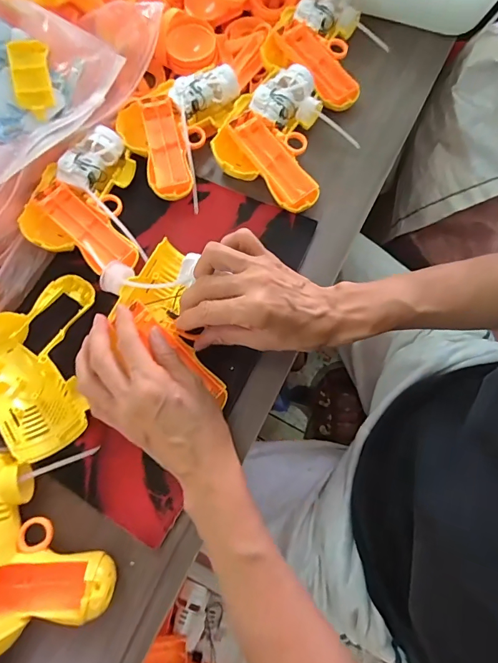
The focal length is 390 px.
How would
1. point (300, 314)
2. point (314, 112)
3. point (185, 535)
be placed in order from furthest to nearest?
point (314, 112)
point (185, 535)
point (300, 314)

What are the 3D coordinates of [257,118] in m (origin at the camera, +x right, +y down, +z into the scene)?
(0.009, -0.219, 0.383)

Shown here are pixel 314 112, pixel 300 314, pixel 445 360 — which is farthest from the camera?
pixel 445 360

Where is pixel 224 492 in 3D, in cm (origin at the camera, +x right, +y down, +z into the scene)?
(-1.7, 11.4, 28.7)

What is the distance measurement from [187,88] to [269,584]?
1.468 feet

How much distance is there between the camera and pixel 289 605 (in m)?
0.268

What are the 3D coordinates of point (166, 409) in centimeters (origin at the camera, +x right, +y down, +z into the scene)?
(-6.0, 5.6, 28.8)

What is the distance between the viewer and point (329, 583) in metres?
0.413

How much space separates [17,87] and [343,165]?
329 millimetres

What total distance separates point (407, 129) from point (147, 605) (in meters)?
0.529

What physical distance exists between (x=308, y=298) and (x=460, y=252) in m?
0.335

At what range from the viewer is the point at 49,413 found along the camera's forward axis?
35.7cm

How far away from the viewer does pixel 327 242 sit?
1.284ft

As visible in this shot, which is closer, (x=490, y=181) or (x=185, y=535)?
(x=185, y=535)

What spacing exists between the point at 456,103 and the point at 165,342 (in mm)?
446

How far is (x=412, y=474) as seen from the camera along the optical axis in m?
0.324

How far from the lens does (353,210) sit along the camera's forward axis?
398 mm

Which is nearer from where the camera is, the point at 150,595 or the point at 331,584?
the point at 150,595

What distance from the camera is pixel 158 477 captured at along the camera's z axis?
13.25 inches

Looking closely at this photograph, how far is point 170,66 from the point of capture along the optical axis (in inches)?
17.02

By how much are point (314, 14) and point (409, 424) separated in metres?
0.450

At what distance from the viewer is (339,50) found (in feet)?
1.380
